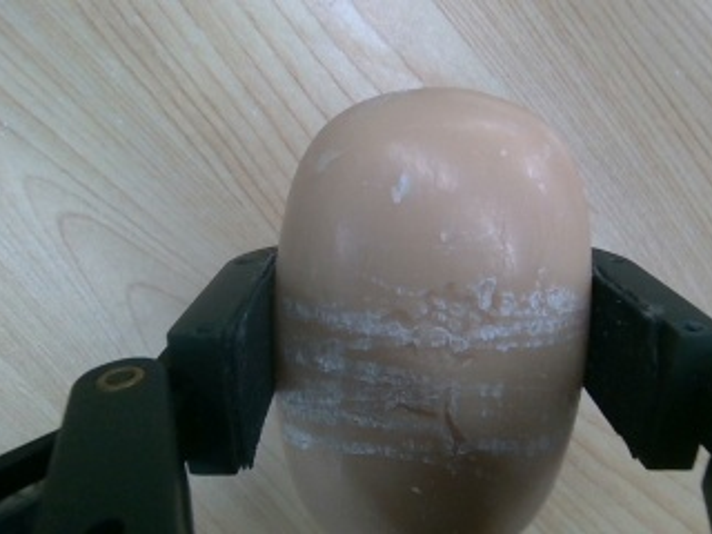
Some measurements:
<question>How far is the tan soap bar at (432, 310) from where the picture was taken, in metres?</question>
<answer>approximately 0.075 m</answer>
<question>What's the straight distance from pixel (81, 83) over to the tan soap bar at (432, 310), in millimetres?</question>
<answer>approximately 137 mm</answer>
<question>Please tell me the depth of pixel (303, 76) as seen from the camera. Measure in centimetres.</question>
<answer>approximately 15.0 cm</answer>
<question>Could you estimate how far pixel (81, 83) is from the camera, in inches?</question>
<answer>approximately 6.0 in</answer>
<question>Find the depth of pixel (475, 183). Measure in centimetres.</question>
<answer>approximately 7.3 cm</answer>
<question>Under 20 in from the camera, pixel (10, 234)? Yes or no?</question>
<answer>yes</answer>
